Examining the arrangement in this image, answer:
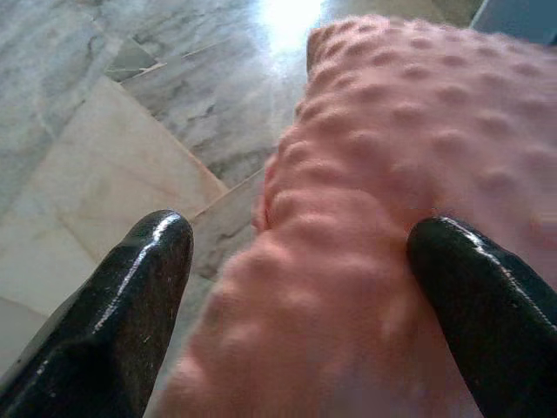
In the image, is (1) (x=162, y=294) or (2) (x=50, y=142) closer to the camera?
(1) (x=162, y=294)

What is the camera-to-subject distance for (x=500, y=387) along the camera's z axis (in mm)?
66

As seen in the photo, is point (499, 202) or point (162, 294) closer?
point (162, 294)

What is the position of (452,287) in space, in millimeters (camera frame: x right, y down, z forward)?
(39, 18, 80)

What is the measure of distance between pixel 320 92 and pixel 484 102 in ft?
0.213

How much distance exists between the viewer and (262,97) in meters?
0.678

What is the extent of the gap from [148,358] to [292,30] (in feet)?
2.836

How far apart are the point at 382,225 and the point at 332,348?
0.041m

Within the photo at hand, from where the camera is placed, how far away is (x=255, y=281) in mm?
99

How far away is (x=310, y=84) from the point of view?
172 millimetres

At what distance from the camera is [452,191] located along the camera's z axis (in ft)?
0.354

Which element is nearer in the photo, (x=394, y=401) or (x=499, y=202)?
(x=394, y=401)

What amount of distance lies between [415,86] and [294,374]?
0.380ft

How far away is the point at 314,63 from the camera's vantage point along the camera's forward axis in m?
0.202

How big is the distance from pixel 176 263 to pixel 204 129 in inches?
21.99

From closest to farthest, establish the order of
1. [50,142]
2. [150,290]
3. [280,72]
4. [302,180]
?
[150,290], [302,180], [50,142], [280,72]

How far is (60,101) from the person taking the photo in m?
0.606

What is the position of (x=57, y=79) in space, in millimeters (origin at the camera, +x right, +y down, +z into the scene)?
(-404, -230, 632)

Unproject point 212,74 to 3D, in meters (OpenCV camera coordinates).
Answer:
(-0.137, -0.262, 0.694)

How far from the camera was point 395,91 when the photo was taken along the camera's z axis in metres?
0.139

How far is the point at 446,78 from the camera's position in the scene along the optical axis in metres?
0.143

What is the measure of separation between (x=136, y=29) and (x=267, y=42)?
10.96 inches

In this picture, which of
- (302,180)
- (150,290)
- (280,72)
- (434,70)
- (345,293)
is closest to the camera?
(150,290)
